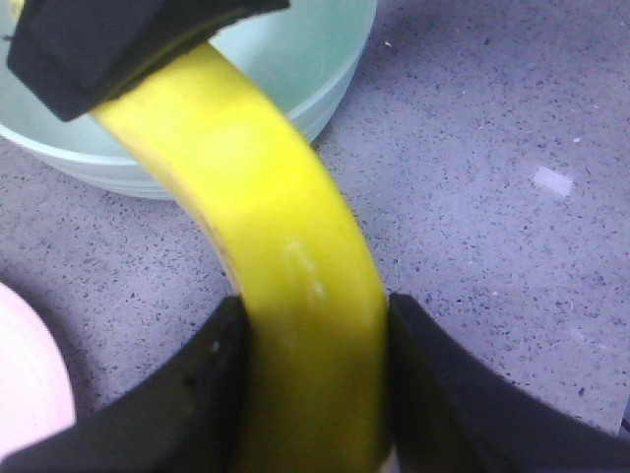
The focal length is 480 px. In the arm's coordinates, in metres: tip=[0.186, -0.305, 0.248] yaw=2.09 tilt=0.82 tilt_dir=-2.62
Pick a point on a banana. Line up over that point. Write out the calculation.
Banana: at (267, 218)
Spot straight below the gripper: (313, 355)
Gap right in the picture ≈ -0.011 m
Gap up in the picture ≈ 0.021 m
Picture right, in the arm's axes = (cos(yaw), sin(yaw)) = (cos(2.09), sin(2.09)) = (-0.496, 0.868)
Picture up, in the arm's axes = (-sin(yaw), cos(yaw)) = (-0.868, -0.496)
Move = gap right × picture right + gap up × picture up = -0.011 × (-0.496, 0.868) + 0.021 × (-0.868, -0.496) = (-0.013, -0.020) m
Target = tip + move = (0.186, -0.305) + (-0.013, -0.020) = (0.173, -0.325) m
Length of the move = √((-0.013)² + (-0.020)²) = 0.024 m
Lined up already (within 0.02 m)? 0.024 ≥ 0.02, so no
